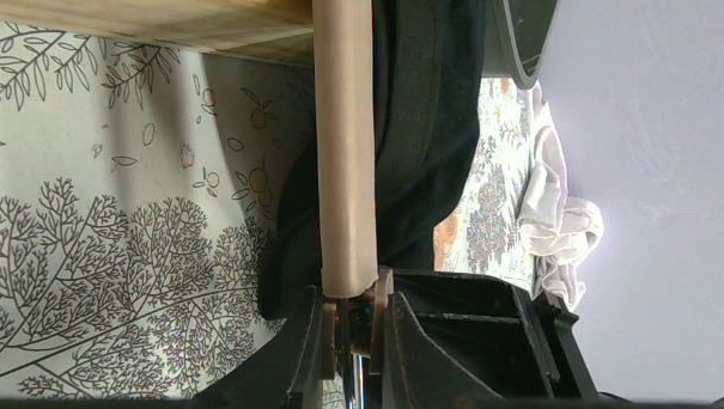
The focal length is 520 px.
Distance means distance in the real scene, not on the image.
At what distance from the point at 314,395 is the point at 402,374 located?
0.017 metres

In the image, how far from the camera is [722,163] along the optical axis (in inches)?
25.79

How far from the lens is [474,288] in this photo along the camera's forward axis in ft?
0.710

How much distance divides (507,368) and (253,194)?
11.8 centimetres

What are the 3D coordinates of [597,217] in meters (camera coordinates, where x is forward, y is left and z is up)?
(0.688, -0.316, -0.017)

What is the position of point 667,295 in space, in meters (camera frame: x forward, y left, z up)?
(0.725, -0.437, -0.131)

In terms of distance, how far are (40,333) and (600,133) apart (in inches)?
28.61

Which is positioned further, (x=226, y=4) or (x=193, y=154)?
(x=193, y=154)

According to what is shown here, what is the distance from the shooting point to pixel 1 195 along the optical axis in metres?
0.121

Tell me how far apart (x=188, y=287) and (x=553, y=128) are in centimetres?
66.4

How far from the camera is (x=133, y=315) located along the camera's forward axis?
0.151 metres

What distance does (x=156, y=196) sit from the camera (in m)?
0.160

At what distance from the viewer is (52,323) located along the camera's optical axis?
12.9 cm

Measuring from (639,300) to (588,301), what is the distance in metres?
0.071

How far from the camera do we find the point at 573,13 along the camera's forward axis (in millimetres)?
690

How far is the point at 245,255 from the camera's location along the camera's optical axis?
0.641 ft

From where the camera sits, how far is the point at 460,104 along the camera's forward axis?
8.42 inches

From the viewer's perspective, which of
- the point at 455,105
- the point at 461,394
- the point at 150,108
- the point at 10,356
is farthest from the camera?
the point at 455,105

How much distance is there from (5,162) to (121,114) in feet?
0.118

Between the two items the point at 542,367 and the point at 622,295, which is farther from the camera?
the point at 622,295

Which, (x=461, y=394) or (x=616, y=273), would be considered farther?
(x=616, y=273)

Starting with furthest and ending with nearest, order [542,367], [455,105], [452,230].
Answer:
1. [452,230]
2. [455,105]
3. [542,367]

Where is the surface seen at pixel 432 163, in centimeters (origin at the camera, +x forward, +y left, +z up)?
(21.1, -2.9, 1.7)
